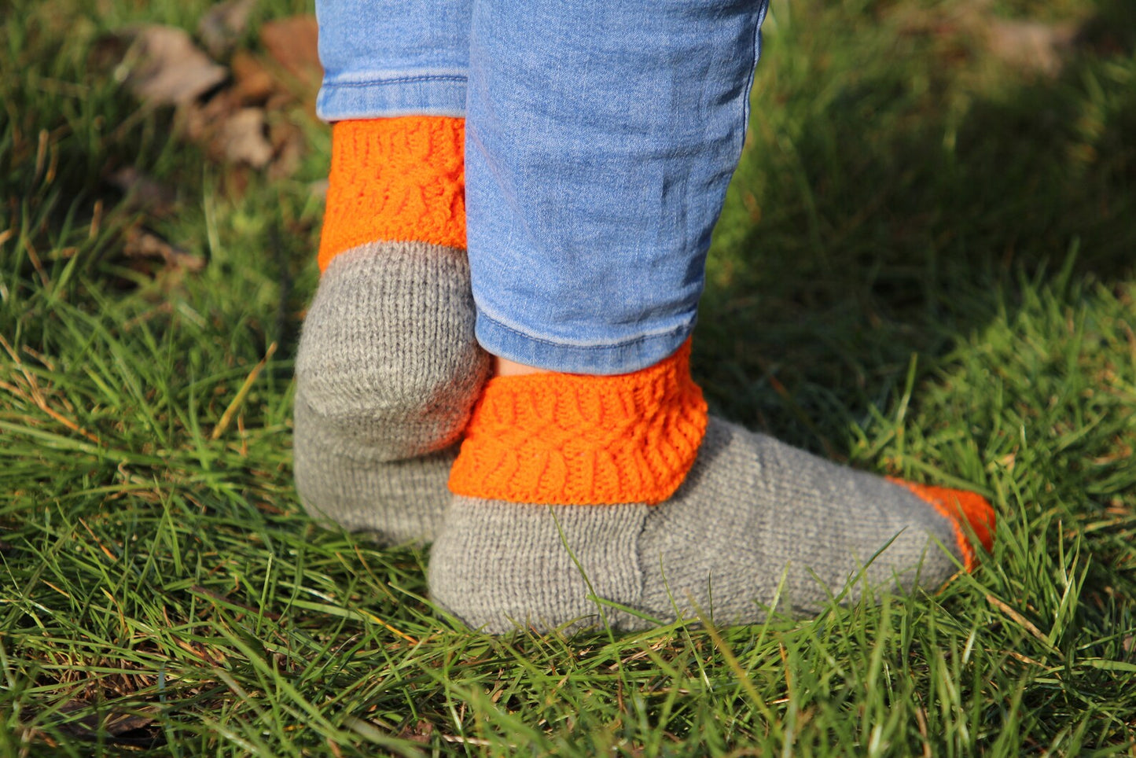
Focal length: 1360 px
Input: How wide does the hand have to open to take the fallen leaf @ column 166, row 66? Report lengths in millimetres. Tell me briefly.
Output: It's about 65 mm across.
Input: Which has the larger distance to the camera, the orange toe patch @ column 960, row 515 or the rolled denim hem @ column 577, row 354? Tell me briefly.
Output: The orange toe patch is further away.
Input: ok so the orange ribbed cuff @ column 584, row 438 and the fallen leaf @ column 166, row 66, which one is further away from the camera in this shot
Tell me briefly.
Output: The fallen leaf is further away.
